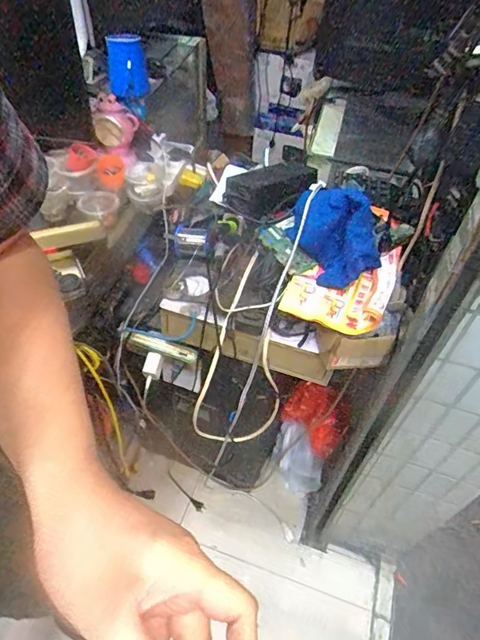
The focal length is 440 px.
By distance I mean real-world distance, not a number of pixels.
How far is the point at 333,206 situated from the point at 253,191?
0.602 feet

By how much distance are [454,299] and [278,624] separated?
104.6cm

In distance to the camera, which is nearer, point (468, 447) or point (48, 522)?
point (48, 522)

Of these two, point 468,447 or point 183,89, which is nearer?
point 468,447

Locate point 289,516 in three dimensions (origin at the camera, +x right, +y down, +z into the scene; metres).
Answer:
(0.152, 0.600, 1.347)

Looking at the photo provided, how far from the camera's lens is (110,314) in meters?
0.903

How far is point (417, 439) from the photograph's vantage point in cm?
80.0

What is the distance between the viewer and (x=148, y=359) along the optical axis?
0.894 m

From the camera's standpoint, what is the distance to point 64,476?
0.265 meters

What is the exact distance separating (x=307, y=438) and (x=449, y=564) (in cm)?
68.5

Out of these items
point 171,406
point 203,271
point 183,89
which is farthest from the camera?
point 183,89

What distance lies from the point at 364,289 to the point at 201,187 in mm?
475

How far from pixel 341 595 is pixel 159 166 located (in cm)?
120.8

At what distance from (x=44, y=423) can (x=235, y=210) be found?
24.86 inches

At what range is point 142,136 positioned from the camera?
993 mm

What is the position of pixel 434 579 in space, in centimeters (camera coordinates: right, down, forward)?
(62.8, 83.7, 142.2)

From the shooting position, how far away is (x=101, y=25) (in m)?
1.001

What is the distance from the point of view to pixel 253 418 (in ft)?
3.289

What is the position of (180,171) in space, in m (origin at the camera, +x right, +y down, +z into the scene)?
(-0.134, -0.338, 1.002)

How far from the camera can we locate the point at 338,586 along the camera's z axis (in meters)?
1.232

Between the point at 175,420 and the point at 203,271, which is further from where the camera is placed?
the point at 175,420

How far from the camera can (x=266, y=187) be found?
32.96 inches

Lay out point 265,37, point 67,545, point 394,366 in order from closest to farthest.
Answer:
point 67,545
point 394,366
point 265,37
